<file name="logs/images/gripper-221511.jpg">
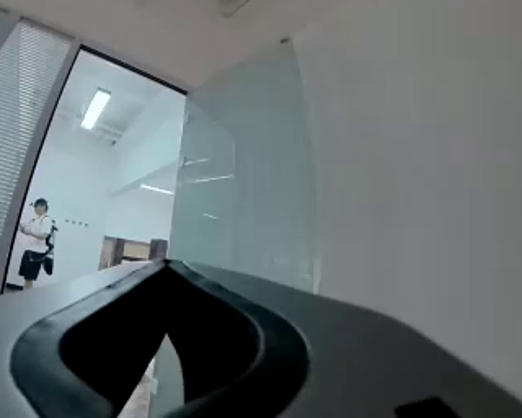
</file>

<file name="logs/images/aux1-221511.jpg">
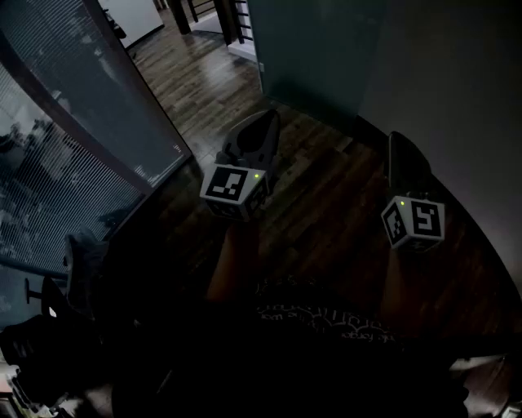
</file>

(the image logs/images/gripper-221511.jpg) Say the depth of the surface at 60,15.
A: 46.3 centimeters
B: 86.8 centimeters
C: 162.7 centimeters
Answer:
B
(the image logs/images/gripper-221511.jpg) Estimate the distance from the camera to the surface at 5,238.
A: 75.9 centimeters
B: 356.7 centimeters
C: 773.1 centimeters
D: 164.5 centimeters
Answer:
A
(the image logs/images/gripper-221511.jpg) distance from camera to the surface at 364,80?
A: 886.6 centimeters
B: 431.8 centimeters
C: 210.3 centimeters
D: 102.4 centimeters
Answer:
D
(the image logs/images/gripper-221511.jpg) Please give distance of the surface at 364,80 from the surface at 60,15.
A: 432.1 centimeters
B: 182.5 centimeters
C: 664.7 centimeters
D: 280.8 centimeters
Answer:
B
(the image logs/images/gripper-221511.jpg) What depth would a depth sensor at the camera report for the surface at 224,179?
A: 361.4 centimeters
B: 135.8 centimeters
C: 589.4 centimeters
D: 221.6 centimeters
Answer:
B
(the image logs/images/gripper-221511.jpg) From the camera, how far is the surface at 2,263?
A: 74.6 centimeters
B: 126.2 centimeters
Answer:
A
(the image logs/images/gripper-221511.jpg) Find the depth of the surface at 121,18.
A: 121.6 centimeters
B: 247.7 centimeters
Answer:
A
